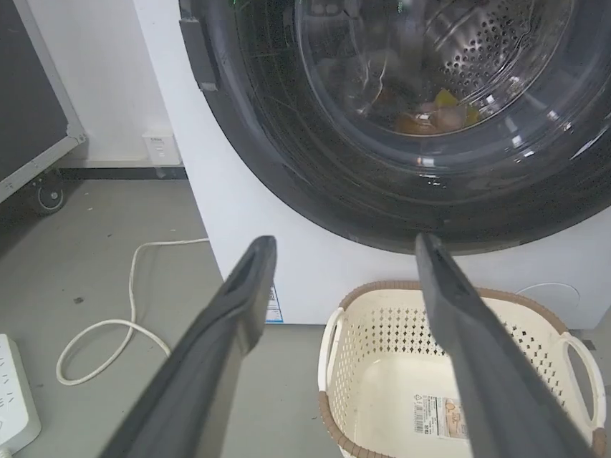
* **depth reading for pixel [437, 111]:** 0.387 m.
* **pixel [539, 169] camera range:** 0.344 m.
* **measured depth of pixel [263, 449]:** 0.496 m.
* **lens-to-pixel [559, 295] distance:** 0.482 m.
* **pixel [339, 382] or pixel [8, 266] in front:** Pixel [339, 382].
